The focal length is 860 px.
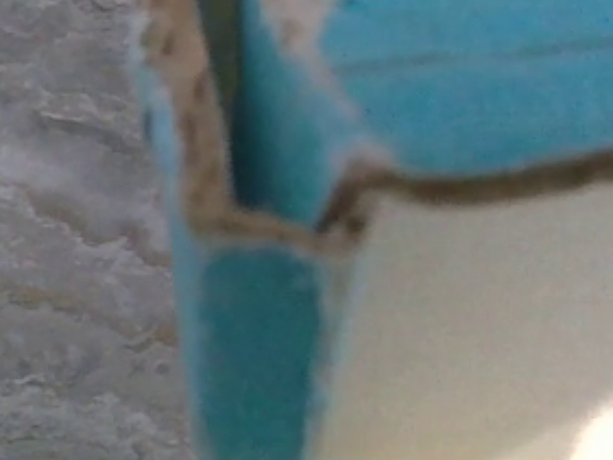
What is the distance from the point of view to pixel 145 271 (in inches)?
6.16

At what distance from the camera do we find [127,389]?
5.77 inches

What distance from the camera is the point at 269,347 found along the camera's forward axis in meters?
0.046

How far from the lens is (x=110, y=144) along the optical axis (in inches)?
6.52

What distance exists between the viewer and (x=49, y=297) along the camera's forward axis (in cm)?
15.0

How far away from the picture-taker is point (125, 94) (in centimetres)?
17.1

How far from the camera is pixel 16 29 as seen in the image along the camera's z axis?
0.564ft

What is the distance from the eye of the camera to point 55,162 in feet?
0.529

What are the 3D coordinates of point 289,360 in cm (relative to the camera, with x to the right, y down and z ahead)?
(-0.1, 0.7, 4.7)

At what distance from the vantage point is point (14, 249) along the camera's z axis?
15.2 cm
